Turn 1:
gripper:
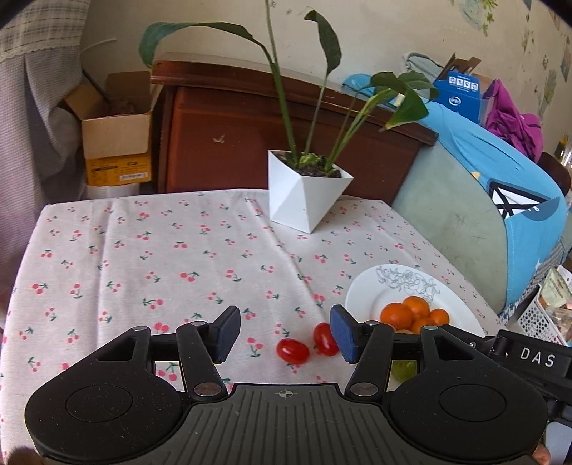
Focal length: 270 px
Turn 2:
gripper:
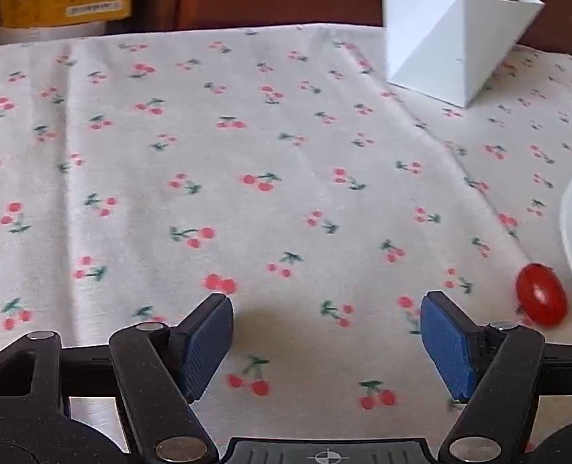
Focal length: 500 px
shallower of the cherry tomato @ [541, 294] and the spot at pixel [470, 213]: the cherry tomato @ [541, 294]
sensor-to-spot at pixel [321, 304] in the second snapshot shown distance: 19cm
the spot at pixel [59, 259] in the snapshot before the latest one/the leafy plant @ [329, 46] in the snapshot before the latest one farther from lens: the leafy plant @ [329, 46] in the snapshot before the latest one
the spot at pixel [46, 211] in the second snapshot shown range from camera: 19cm
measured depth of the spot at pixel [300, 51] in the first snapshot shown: 60cm
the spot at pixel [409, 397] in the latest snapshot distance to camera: 17cm
